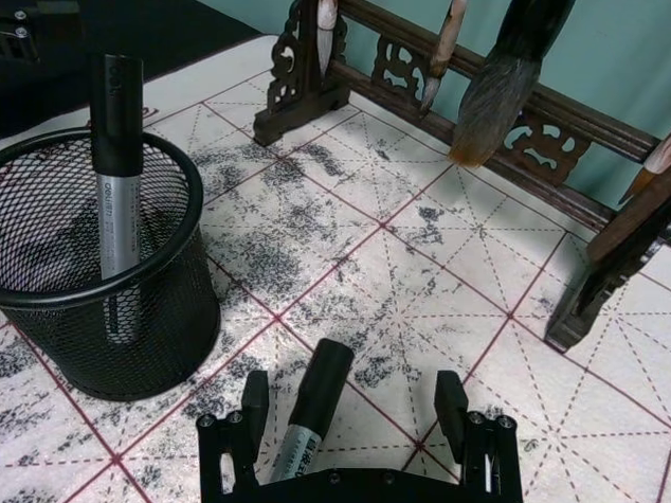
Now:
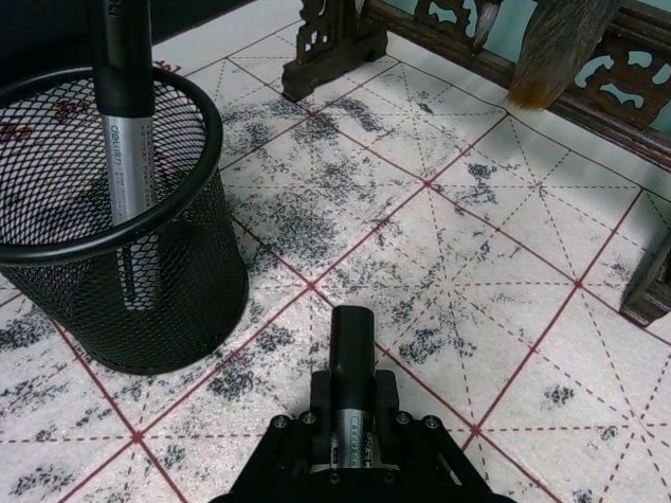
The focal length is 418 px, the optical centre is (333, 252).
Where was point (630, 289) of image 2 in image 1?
[553, 320]
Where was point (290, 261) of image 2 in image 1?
[259, 295]
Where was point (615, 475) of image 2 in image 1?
[534, 481]
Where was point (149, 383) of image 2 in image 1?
[128, 409]
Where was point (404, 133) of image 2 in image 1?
[363, 178]
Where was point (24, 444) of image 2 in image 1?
[8, 468]
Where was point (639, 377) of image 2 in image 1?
[557, 396]
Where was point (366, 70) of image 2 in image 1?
[330, 118]
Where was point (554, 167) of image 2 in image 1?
[493, 211]
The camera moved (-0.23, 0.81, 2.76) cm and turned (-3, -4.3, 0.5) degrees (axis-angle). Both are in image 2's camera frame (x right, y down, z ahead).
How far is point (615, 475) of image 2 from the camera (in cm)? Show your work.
Match in image 1: (534, 481)
Lens distortion: small
Corrected for the turn = (534, 481) rotated by (3, 4.3, -0.5) degrees = (570, 460)
Disparity in x = 570 - 615 = -45 px
Pixels from centre = 570 - 333 = 237 px
Depth = (focal length · move right - pixels from centre · move ahead) / disparity = (418 · (-0.23) - 237 · 2.76) / (-45) = (-96.14 - 654.12) / (-45) = -750.26 / (-45) = 16.7 cm
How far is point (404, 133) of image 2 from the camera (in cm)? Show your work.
Match in image 1: (363, 178)
Lens distortion: small
Corrected for the turn = (363, 178) rotated by (3, 4.3, -0.5) degrees = (395, 154)
Disparity in y = 154 - 133 = 21 px
Pixels from centre = 154 - 252 = -98 px
Depth = (focal length · move down - pixels from centre · move ahead) / disparity = (418 · 0.81 - (-98) · 2.76) / 21 = (338.58 - (-270.48)) / 21 = 609.06 / 21 = 29.0 cm
